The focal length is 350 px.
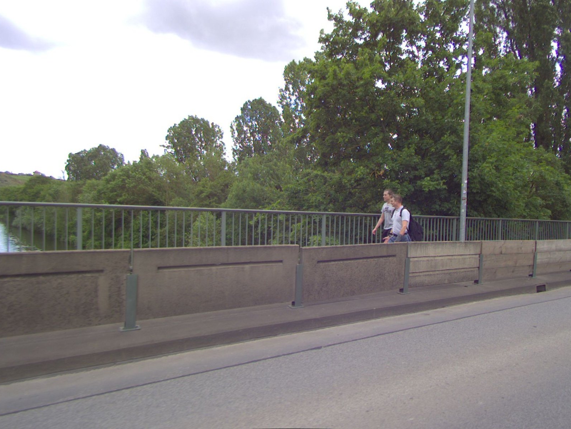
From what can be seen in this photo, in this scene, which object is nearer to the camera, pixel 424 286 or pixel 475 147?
pixel 424 286

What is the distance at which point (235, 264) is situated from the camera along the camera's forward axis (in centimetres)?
442

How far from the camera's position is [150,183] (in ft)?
216

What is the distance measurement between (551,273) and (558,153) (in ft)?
60.8

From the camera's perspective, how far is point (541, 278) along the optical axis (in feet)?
24.9

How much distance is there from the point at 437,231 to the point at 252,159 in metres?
44.6

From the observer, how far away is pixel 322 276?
16.6 feet

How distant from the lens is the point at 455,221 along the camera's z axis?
1136 centimetres

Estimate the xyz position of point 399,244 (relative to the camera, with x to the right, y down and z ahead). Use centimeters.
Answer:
(191, 48, 583)

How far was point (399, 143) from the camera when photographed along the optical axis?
505 inches

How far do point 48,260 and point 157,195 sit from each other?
65183mm

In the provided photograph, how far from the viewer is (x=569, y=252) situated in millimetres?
8939

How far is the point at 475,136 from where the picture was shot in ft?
37.2

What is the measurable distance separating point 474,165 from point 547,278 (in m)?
4.73

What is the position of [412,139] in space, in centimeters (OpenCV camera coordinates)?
(432, -246, 1190)

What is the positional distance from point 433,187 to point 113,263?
9879mm

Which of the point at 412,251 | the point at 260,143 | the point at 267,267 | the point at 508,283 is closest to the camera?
the point at 267,267

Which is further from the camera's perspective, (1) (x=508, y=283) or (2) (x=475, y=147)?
(2) (x=475, y=147)

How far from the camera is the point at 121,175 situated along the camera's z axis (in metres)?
63.3

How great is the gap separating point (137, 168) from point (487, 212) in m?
61.6

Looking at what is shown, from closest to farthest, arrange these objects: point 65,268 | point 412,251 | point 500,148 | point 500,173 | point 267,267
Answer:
point 65,268 < point 267,267 < point 412,251 < point 500,173 < point 500,148

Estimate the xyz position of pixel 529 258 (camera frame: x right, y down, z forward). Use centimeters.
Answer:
(563, 97, 796)
